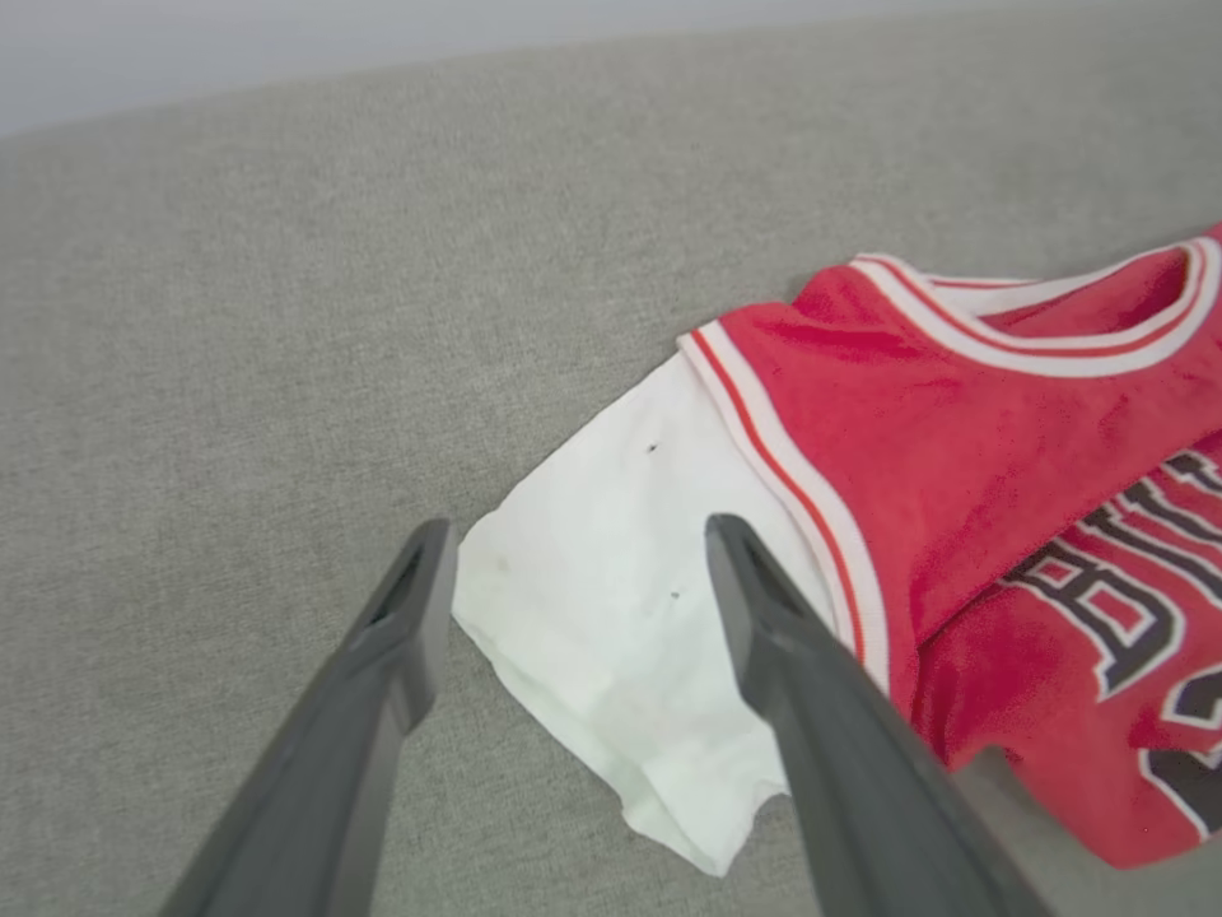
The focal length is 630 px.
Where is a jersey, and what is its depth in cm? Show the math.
Position in the image: (1077, 462)
Edge pixels: (1038, 282), (1093, 849)
Span in the image = √((1093 - 1038)² + (849 - 282)²) = 570 px
Physical span ≈ 19.8 cm
Distance = focal length × physical span / span in the image = 630 × 19.8 / 570 = 21.9 cm
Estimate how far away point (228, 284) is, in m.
0.235
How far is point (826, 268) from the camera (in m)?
0.238
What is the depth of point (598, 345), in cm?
23.1
